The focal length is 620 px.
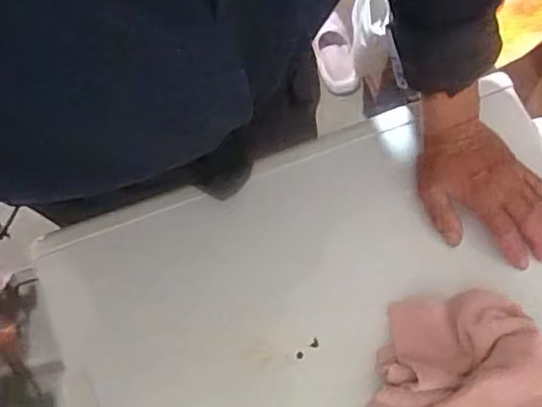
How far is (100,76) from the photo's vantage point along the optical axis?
11.51 inches

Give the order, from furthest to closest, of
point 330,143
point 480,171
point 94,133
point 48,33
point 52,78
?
point 330,143, point 480,171, point 94,133, point 52,78, point 48,33

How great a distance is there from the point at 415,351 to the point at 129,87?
348 millimetres

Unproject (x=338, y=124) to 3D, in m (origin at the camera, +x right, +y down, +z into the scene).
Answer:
(0.176, -0.204, 1.620)

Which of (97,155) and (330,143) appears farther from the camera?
(330,143)

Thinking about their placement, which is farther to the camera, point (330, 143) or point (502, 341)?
point (330, 143)

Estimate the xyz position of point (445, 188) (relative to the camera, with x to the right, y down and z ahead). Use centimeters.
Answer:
(16.5, -1.4, 58.1)

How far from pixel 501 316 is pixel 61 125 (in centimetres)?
39.0

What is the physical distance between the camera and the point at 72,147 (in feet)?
1.132

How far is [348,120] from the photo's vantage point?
1.621 meters

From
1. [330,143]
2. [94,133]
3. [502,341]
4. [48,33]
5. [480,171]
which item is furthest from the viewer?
[330,143]

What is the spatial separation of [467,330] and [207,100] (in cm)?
30.5

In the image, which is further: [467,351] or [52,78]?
[467,351]

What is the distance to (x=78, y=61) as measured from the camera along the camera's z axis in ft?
0.894

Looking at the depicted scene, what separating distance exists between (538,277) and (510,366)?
122 millimetres

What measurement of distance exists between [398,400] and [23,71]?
385mm

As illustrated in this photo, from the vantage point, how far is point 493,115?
657mm

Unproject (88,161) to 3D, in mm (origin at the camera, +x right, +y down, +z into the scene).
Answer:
(-108, -25, 378)

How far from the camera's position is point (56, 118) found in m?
0.307

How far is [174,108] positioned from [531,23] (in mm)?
570

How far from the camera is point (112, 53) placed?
27.8 cm

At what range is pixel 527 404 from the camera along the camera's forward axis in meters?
0.484

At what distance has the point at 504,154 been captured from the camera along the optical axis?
0.580 m
